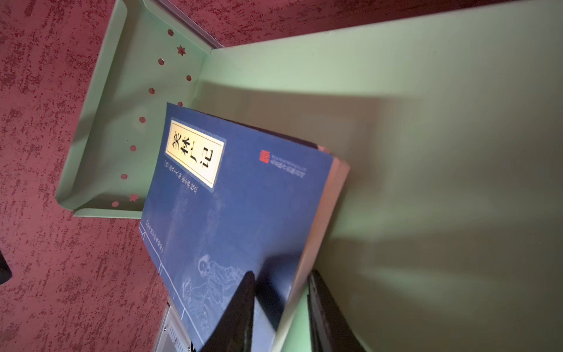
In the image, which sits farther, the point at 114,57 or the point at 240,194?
the point at 114,57

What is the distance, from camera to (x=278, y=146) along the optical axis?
95 millimetres

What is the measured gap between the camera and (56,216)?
444 mm

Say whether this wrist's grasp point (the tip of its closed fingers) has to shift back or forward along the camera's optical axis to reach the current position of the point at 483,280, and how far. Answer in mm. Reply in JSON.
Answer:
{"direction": "back", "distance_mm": 26}

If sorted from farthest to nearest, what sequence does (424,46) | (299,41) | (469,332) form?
(299,41)
(424,46)
(469,332)

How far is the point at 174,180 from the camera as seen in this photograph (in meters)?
0.17

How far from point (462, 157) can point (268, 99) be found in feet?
0.40

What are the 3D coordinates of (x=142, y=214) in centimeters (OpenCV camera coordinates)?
(-14.6, 4.3, 21.3)

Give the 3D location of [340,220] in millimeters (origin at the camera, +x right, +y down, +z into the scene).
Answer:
(33, 24, 104)

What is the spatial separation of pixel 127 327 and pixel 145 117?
71.9 centimetres

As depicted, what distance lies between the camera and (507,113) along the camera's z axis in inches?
2.81

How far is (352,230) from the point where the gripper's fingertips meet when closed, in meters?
0.04

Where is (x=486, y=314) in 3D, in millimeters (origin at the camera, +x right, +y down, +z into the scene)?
(71, 45, 67)

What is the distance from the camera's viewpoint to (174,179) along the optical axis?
0.562 feet

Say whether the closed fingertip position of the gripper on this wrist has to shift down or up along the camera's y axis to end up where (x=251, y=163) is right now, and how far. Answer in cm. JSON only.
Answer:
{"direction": "up", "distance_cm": 5.5}

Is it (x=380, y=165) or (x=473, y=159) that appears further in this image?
(x=380, y=165)

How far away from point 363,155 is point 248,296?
0.266 ft

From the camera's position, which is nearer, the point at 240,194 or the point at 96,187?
the point at 240,194

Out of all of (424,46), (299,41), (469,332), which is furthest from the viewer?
(299,41)

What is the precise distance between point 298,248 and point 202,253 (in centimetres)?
7.7

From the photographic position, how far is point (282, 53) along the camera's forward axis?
0.15 metres

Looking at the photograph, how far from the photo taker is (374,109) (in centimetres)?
10.2

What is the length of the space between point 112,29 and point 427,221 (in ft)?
0.85

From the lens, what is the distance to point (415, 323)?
0.08 metres

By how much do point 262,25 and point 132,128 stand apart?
391 millimetres

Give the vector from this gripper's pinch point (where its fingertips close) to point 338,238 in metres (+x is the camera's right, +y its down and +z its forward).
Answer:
(0.031, -0.019, 0.008)

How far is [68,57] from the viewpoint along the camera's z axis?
408 mm
